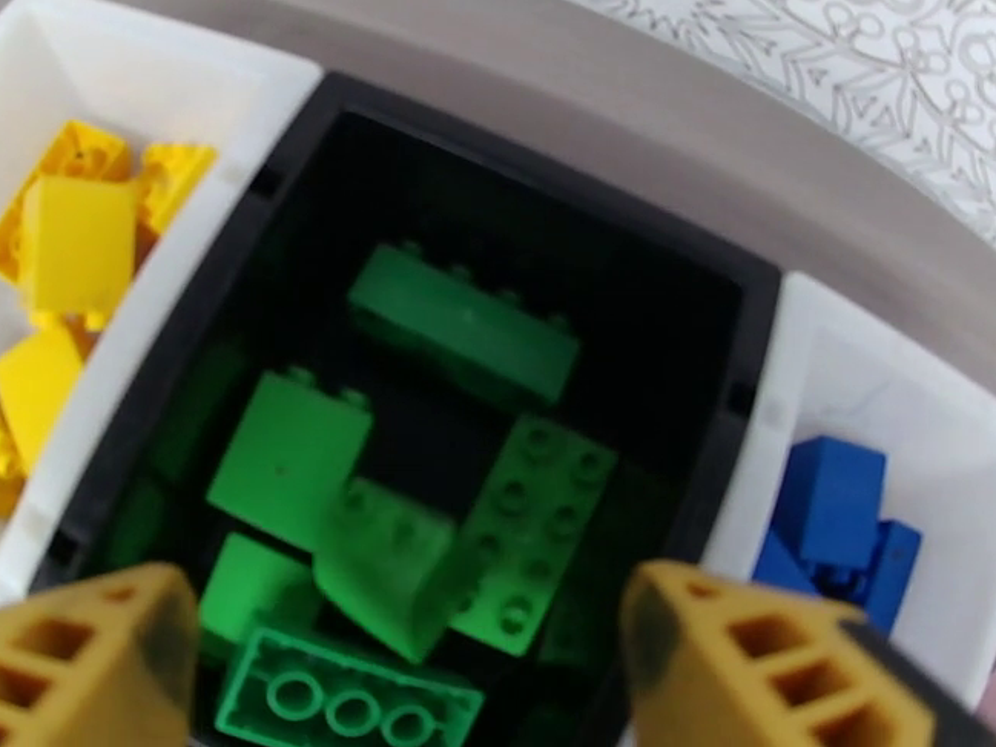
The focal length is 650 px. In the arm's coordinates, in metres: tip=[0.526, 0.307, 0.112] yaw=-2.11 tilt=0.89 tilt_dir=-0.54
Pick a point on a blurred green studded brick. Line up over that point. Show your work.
Blurred green studded brick: pixel (384, 568)
Where the gripper would land: (425, 586)
Error right in the picture ≈ -0.010 m
Error up in the picture ≈ 0.005 m
Picture right, in the arm's axes = (cos(yaw), sin(yaw)) = (cos(-2.11), sin(-2.11)) = (-0.513, -0.858)
Picture up, in the arm's axes = (-sin(yaw), cos(yaw)) = (0.858, -0.513)
Move = error right × picture right + error up × picture up = -0.010 × (-0.513, -0.858) + 0.005 × (0.858, -0.513) = (0.009, 0.006) m
New position = tip + move = (0.526, 0.307) + (0.009, 0.006) = (0.535, 0.313) m
Length of the move = √(0.009² + 0.006²) = 0.011 m
Lined up already (within 0.02 m)? 0.011 < 0.02, so yes
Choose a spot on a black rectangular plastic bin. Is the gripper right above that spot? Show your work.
Black rectangular plastic bin: pixel (544, 175)
Where the gripper would land: (425, 586)
Error right in the picture ≈ 0.026 m
Error up in the picture ≈ 0.087 m
Picture right, in the arm's axes = (cos(yaw), sin(yaw)) = (cos(-2.11), sin(-2.11)) = (-0.513, -0.858)
Picture up, in the arm's axes = (-sin(yaw), cos(yaw)) = (0.858, -0.513)
Move = error right × picture right + error up × picture up = 0.026 × (-0.513, -0.858) + 0.087 × (0.858, -0.513) = (0.061, -0.067) m
New position = tip + move = (0.526, 0.307) + (0.061, -0.067) = (0.587, 0.240) m
Length of the move = √(0.061² + (-0.067)²) = 0.091 m
Lined up (within 0.02 m)? 0.091 ≥ 0.02, so no
